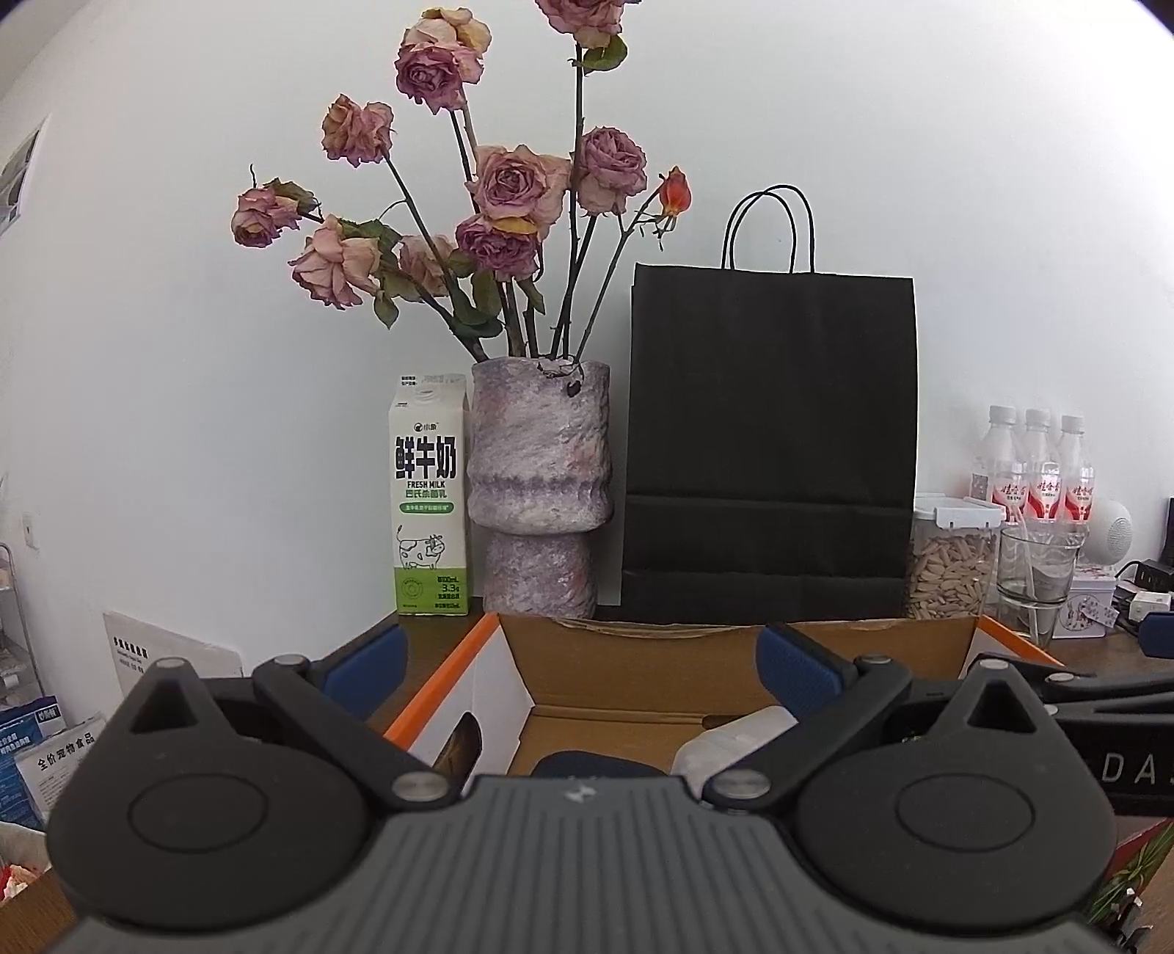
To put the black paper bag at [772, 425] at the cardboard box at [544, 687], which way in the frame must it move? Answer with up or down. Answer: Down.
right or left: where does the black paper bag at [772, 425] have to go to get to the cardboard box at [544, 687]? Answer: Left.
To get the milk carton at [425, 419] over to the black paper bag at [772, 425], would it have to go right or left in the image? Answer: Right.
